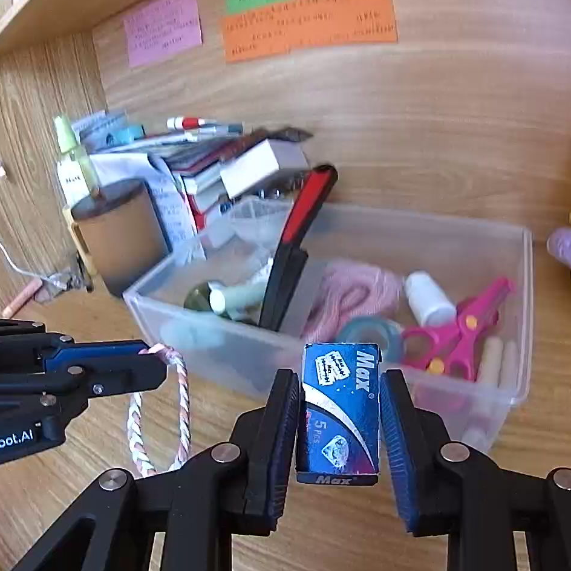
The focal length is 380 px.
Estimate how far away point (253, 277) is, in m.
0.354
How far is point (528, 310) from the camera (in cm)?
18.6
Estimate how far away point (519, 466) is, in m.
0.185
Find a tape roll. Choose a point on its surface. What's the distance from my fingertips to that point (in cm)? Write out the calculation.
Where the fingertips would meet: at (338, 394), depth ~ 12.9 cm
Tape roll: at (384, 332), depth ~ 22.4 cm
Ahead = object depth - fingertip depth = 22.4 - 12.9 = 9.5 cm
Right of the fingertips ~ 2.8 cm
Down from the fingertips ~ -1.1 cm
Straight-line distance = sqrt(ahead**2 + right**2 + down**2) = sqrt(9.5**2 + 2.8**2 + (-1.1)**2) = 10.0 cm
